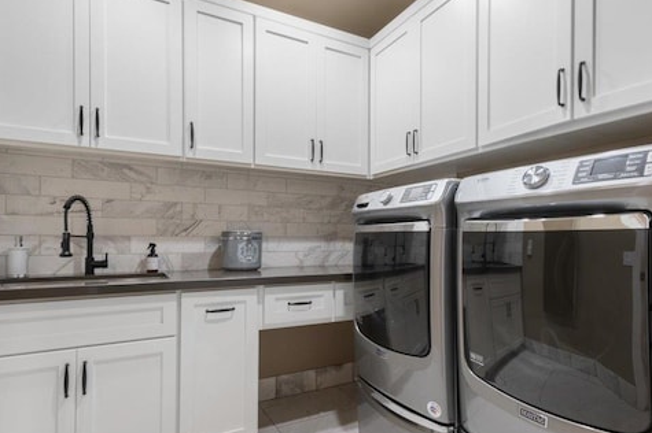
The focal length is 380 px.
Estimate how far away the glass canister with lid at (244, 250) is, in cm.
233.0
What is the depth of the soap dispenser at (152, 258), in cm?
219.5
